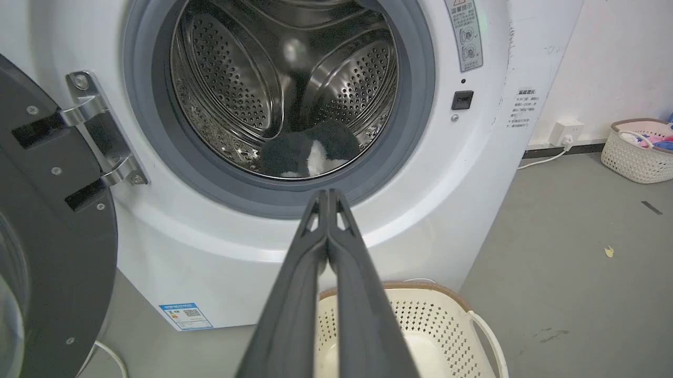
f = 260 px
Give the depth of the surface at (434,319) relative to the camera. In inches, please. roughly 19.3 inches
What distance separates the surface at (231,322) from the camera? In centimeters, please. roughly 53.0 centimeters
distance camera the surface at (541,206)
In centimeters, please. roughly 81.2 centimeters
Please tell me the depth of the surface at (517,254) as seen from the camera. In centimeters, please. roughly 67.9 centimeters
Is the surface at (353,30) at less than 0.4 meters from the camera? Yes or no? no
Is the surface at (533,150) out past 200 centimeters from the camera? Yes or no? no
